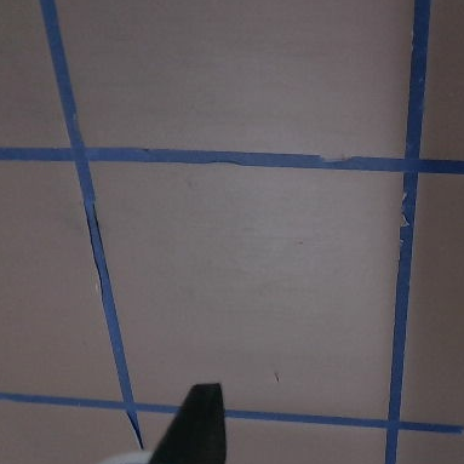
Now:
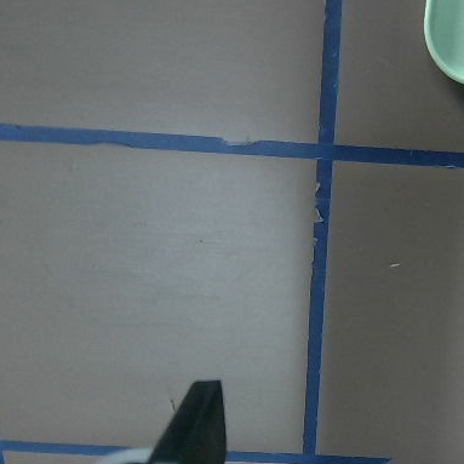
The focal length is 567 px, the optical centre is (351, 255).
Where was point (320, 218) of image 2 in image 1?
[406, 223]
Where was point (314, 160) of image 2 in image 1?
[401, 173]
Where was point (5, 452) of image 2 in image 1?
[138, 412]
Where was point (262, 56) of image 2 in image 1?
[355, 83]
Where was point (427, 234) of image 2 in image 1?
out of view
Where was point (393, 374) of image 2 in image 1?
out of view
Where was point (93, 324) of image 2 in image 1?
[211, 311]
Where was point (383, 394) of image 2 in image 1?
[460, 372]
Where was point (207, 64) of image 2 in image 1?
[307, 92]
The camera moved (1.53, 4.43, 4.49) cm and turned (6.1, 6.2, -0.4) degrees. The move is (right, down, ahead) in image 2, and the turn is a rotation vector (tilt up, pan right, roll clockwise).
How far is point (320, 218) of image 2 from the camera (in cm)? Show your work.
In image 1: (406, 223)
Lens distortion: small
With the camera's turn undone = (406, 223) rotated by (-6.1, -6.2, 0.4) degrees = (344, 284)
Shift in y = 284 − 218 = 66 px
Pixels from centre = 284 − 255 = 29 px
Depth = (focal length × move down − pixels from centre × move ahead) ÷ shift = (567 × 4.43 − 29 × 4.49) ÷ 66 = (2511.81 − 130.21) ÷ 66 = 2381.6 ÷ 66 = 36.1 cm
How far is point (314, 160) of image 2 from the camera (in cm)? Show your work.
In image 1: (401, 173)
Lens distortion: small
With the camera's turn undone = (401, 173) rotated by (-6.1, -6.2, 0.4) degrees = (340, 234)
Shift in y = 234 − 160 = 74 px
Pixels from centre = 234 − 255 = -21 px
Depth = (focal length × move down − pixels from centre × move ahead) ÷ shift = (567 × 4.43 − (-21) × 4.49) ÷ 74 = (2511.81 − (-94.29)) ÷ 74 = 2606.1 ÷ 74 = 35.2 cm
